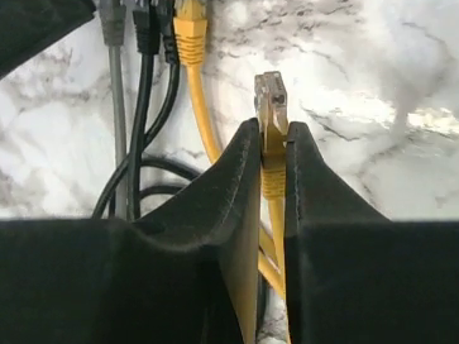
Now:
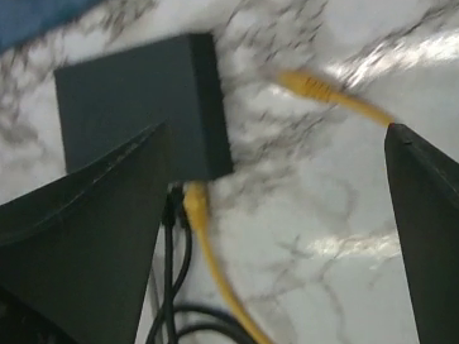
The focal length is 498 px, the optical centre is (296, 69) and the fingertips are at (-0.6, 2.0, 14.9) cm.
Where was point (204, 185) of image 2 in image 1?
[207, 2]
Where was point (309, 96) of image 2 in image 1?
out of view
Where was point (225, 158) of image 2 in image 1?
out of view
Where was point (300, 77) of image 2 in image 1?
out of view
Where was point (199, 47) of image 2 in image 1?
out of view
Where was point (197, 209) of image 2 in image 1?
[193, 36]
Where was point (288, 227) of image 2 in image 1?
[327, 88]
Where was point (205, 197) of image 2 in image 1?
[206, 21]
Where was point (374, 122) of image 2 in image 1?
out of view
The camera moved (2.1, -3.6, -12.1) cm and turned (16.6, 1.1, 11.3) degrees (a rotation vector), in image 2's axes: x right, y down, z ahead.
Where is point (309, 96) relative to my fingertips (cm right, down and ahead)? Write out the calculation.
In image 1: out of view, so can't triangulate
Depth ≈ 30.0 cm
Right of the camera = (x − centre x) × depth ÷ focal length = (309 − 296) × 30.0 ÷ 498 = 0.8 cm
Down from the camera = (y − centre y) × depth ÷ focal length = (96 − 69) × 30.0 ÷ 498 = 1.6 cm
From the fingertips = (right, down, depth) − fingertips = (0.8, 1.6, 30.0) − (-0.6, 2.0, 14.9) = (1.4, -0.4, 15.1) cm
Between the fingers? no
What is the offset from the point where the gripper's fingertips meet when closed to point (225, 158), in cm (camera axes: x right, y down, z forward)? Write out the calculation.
In image 1: out of view, so can't triangulate
Depth ≈ 33.5 cm
Right of the camera = (x − centre x) × depth ÷ focal length = (225 − 296) × 33.5 ÷ 498 = -4.8 cm
Down from the camera = (y − centre y) × depth ÷ focal length = (158 − 69) × 33.5 ÷ 498 = 6.0 cm
From the fingertips = (right, down, depth) − fingertips = (-4.8, 6.0, 33.5) − (-0.6, 2.0, 14.9) = (-4.2, 4.0, 18.6) cm
Between the fingers? no
